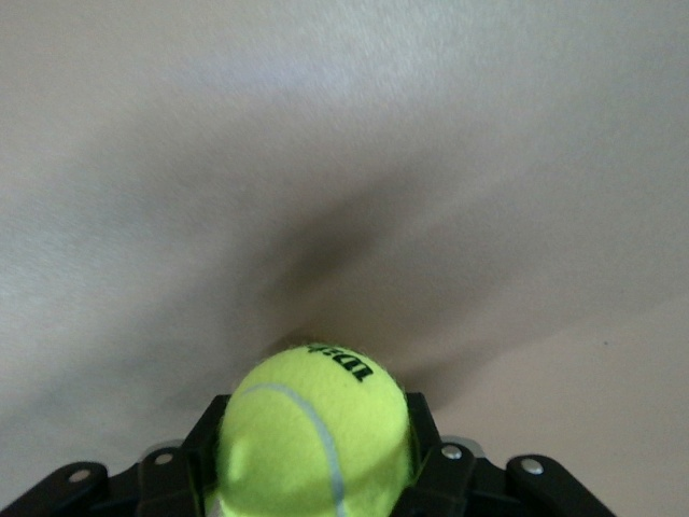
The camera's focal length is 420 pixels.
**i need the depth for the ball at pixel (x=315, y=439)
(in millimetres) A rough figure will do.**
roughly 121mm

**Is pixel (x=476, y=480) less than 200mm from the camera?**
yes

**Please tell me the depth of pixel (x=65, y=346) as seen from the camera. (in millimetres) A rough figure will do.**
roughly 162mm

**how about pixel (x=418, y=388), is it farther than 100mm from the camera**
yes

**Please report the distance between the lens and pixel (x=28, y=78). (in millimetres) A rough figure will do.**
roughly 130mm

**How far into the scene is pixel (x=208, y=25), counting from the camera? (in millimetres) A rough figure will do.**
roughly 127mm

